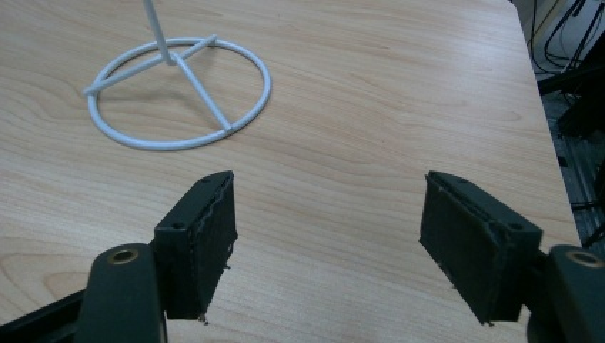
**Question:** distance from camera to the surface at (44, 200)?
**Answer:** 7.0 inches.

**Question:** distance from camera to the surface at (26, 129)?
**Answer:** 8.3 inches.

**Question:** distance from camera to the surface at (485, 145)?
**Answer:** 8.8 inches.

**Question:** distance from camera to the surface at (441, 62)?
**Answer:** 11.4 inches.

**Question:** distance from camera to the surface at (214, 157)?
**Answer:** 8.0 inches.

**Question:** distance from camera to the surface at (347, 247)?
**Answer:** 6.6 inches.

